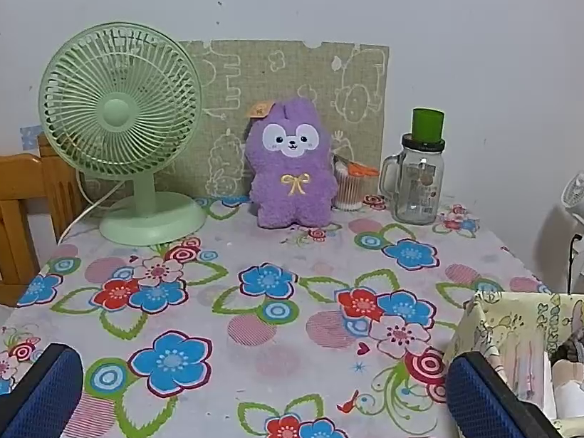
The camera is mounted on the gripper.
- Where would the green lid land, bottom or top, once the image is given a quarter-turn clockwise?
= bottom
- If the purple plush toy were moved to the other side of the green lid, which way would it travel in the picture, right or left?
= right
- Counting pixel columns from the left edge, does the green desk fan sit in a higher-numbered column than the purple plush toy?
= no
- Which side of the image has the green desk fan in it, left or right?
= left
